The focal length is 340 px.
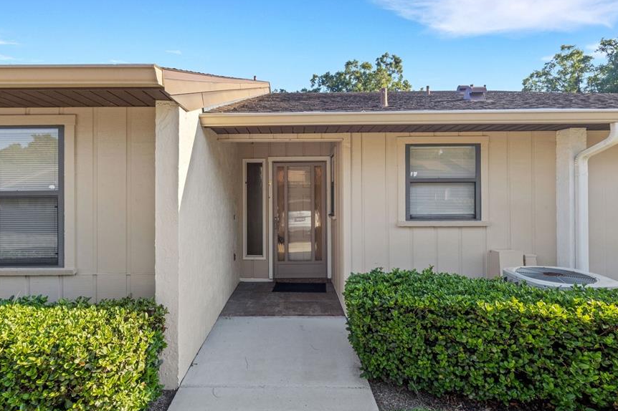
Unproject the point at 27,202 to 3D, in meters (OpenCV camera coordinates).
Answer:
(-2.93, -0.03, 3.40)

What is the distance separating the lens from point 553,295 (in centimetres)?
308

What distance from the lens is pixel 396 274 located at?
353 centimetres

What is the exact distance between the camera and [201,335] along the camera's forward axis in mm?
3885

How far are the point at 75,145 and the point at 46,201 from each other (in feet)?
2.20

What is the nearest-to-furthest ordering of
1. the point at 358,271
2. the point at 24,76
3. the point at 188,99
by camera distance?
the point at 24,76, the point at 188,99, the point at 358,271

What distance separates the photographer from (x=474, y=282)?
11.2 feet

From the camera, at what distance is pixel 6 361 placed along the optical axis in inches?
81.8

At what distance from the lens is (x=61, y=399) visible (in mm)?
2117

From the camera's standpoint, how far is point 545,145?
4.53 m

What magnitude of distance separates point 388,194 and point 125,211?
3124 mm

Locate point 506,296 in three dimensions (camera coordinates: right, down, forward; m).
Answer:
(1.69, 0.77, 3.07)

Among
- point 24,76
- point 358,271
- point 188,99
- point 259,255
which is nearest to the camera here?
point 24,76

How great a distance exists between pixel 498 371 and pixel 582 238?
2.64m

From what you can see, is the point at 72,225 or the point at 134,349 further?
the point at 72,225

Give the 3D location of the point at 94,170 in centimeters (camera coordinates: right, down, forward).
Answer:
(-223, -37, 340)

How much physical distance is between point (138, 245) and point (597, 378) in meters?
4.06

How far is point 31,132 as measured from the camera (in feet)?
11.0

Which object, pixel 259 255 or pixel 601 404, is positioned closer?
pixel 601 404

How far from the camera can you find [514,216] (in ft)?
15.1

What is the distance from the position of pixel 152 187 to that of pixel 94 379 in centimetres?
185

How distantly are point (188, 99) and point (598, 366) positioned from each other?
13.0 feet

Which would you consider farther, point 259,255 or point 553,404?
point 259,255
